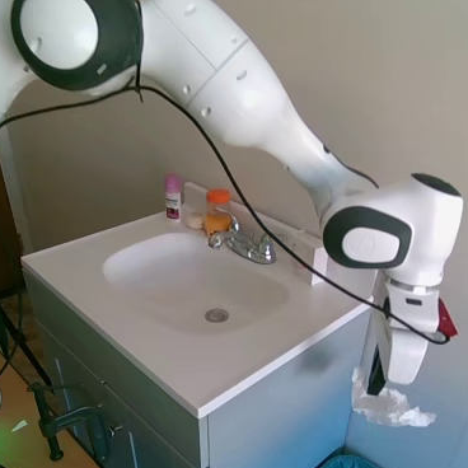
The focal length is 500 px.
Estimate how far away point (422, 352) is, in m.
0.646
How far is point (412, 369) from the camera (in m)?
0.655
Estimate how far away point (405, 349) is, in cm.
64.6
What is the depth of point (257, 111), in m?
0.542
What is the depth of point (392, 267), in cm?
63.6
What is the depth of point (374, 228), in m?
0.604
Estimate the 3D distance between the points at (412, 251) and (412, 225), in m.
0.035
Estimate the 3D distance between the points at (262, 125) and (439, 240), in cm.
26.3
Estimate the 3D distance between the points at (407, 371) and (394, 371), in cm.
1.6
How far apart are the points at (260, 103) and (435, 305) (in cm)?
34.1
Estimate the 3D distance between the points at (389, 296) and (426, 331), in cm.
6.5
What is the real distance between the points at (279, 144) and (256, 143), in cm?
7.8
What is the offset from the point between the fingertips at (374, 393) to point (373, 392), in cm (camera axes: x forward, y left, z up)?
-1.1, 0.5, 0.4
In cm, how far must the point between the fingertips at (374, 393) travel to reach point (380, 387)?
2.5
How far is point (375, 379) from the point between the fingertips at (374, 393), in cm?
4.0
